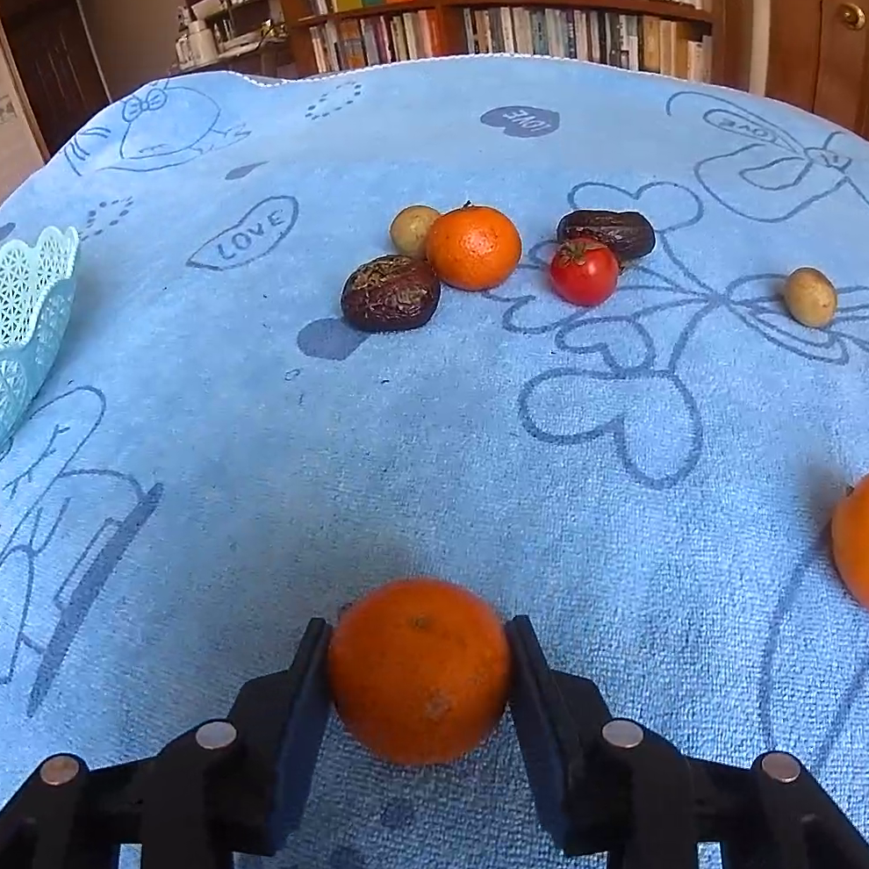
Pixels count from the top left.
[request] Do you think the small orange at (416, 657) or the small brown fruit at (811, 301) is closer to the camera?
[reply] small orange
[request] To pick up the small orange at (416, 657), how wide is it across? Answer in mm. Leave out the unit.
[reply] 36
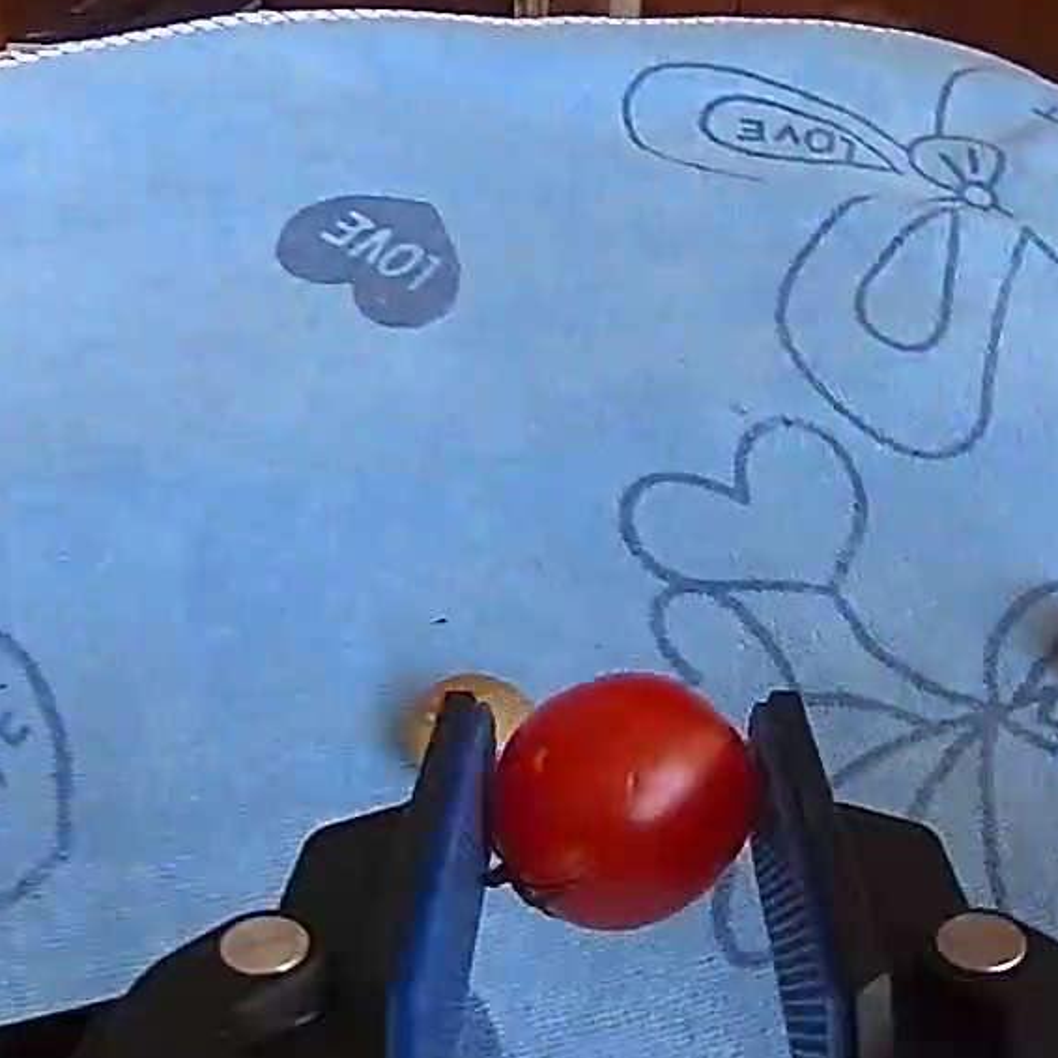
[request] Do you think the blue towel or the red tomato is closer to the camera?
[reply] red tomato
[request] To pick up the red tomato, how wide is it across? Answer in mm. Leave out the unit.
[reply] 25
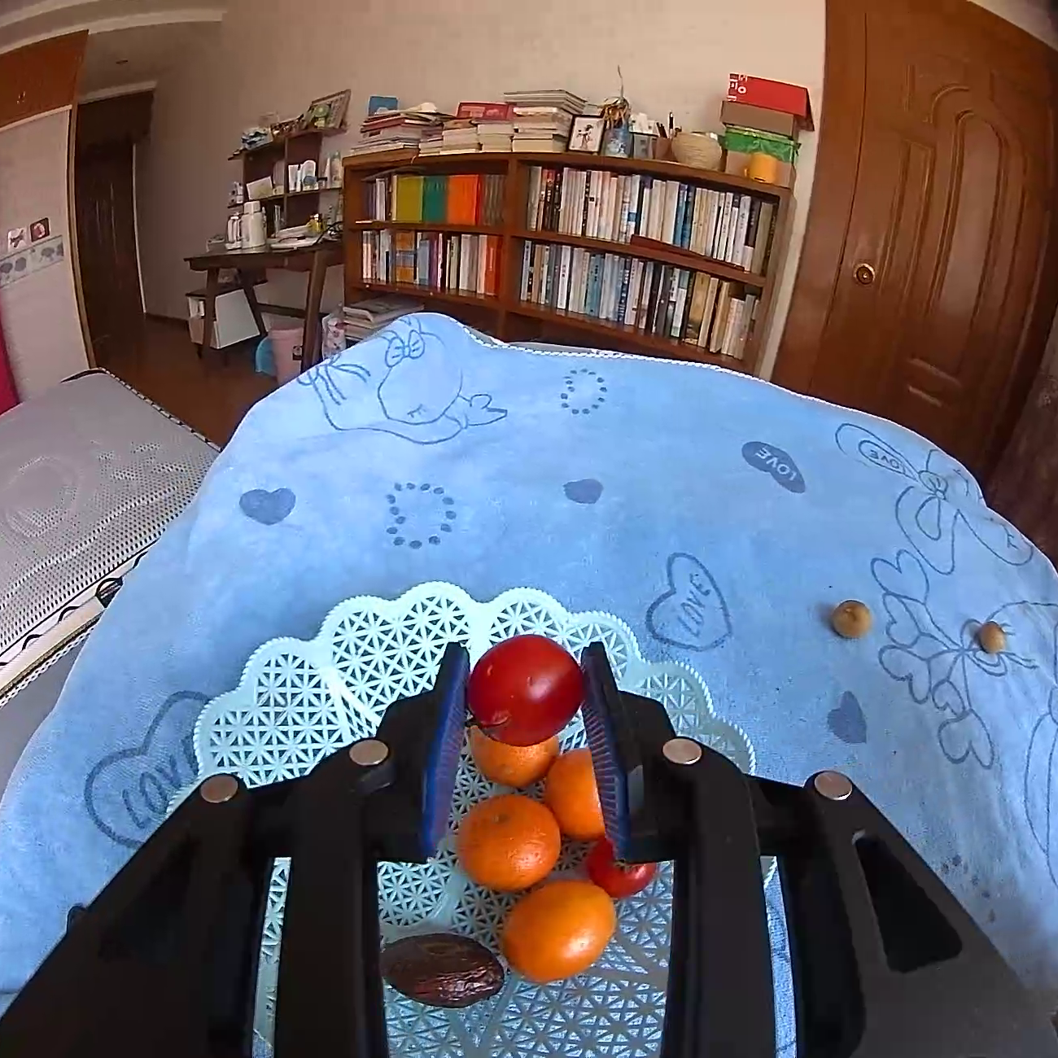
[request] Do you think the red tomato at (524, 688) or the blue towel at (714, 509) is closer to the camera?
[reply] red tomato
